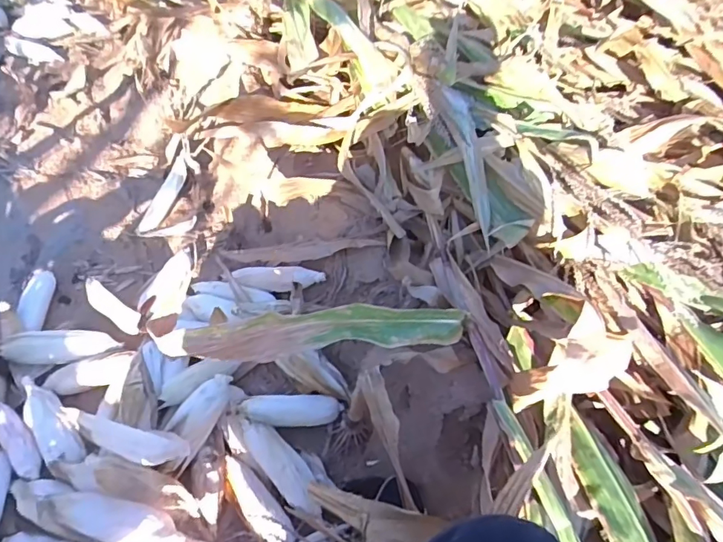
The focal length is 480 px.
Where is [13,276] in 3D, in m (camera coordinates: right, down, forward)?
(-0.816, 0.013, 1.137)

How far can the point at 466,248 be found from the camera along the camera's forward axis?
1.180 m

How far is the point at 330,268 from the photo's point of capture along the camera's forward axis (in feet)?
3.702

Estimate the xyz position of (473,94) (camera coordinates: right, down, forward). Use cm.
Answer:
(32.3, -51.1, 140.1)

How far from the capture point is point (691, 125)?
1.288 meters

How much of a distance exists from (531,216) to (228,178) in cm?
79.4

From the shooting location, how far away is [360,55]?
1.250m

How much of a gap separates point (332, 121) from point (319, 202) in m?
0.267

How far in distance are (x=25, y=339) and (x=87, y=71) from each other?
3.577 ft

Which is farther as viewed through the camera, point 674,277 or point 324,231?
point 324,231

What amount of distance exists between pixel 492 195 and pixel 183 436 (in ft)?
2.547

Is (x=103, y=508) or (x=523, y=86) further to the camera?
(x=523, y=86)

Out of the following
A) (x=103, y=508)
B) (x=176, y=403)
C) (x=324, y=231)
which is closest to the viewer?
(x=103, y=508)

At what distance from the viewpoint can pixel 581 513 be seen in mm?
755

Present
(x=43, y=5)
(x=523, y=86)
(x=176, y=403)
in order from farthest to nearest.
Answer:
(x=43, y=5), (x=523, y=86), (x=176, y=403)

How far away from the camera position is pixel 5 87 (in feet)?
5.173

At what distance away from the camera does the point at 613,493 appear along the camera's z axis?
75.6 centimetres

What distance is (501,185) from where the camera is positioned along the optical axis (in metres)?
1.047

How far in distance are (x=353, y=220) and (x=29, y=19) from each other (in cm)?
160.3

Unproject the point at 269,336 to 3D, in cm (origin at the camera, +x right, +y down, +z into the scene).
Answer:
(-15.3, 10.8, 80.7)

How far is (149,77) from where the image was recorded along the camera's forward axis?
1.651 metres

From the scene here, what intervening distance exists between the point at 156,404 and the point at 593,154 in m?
1.020

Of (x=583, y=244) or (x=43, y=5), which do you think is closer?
(x=583, y=244)
